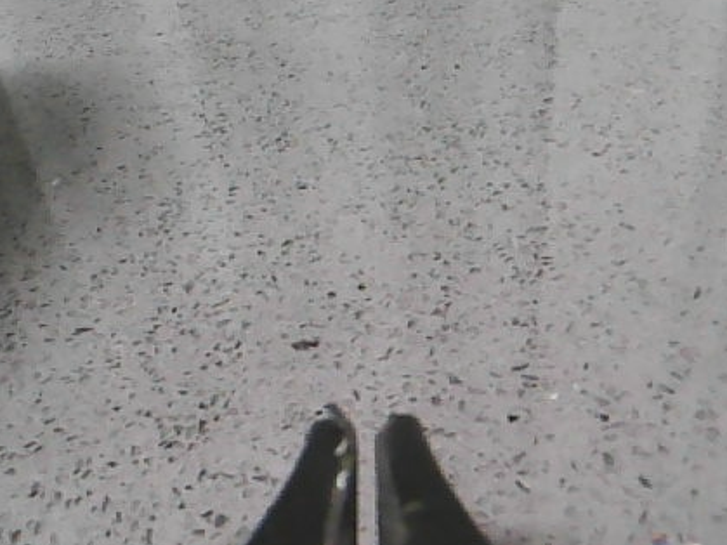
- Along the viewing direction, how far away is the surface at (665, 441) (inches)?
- Approx. 6.5 in.
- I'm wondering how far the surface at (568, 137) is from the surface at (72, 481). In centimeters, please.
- Approx. 16.8 cm.
